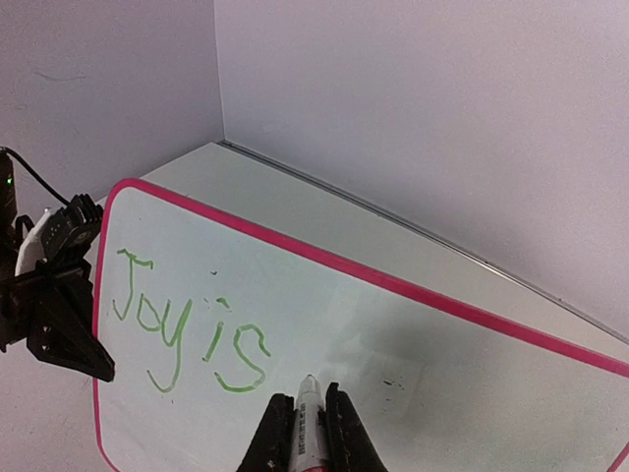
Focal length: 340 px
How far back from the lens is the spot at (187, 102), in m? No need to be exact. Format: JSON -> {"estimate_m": 0.73}
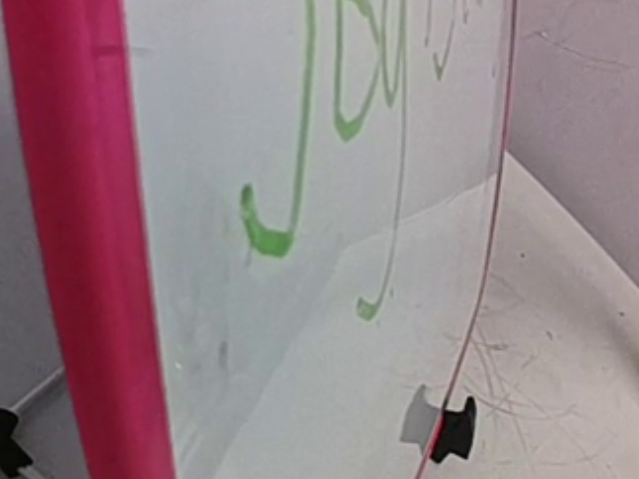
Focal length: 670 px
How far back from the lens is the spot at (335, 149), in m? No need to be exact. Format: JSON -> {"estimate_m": 0.11}
